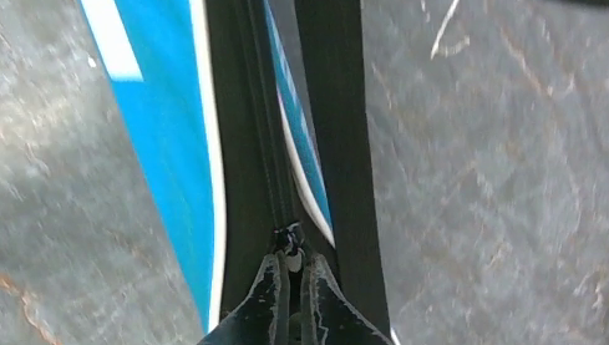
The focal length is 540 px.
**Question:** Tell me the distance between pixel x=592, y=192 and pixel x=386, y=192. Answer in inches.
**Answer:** approx 6.1 in

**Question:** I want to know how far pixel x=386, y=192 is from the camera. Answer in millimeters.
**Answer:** Roughly 326 mm.

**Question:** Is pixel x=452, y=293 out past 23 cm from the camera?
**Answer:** Yep.

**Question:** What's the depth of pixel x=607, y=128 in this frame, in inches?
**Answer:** It's 14.1 in away.

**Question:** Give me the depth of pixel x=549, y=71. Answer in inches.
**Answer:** I'd estimate 13.1 in.

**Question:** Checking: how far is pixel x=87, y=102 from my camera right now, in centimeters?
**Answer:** It's 26.6 cm away.

